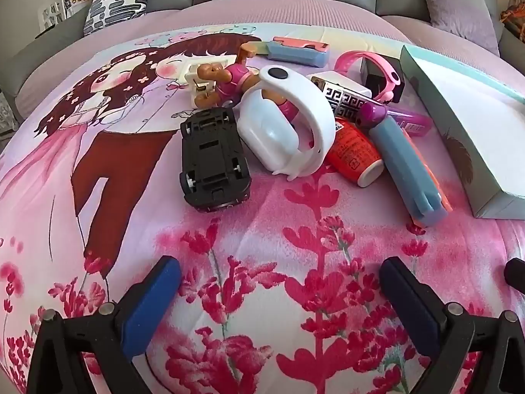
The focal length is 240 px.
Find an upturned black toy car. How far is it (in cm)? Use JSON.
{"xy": [214, 158], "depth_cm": 11.6}
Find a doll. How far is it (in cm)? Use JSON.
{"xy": [226, 79], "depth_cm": 14.7}
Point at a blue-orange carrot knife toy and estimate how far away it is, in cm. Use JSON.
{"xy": [411, 169], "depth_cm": 11.0}
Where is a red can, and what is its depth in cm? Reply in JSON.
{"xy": [353, 152], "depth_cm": 13.1}
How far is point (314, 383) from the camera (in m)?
0.07
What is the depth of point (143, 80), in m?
0.22
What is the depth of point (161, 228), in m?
0.12
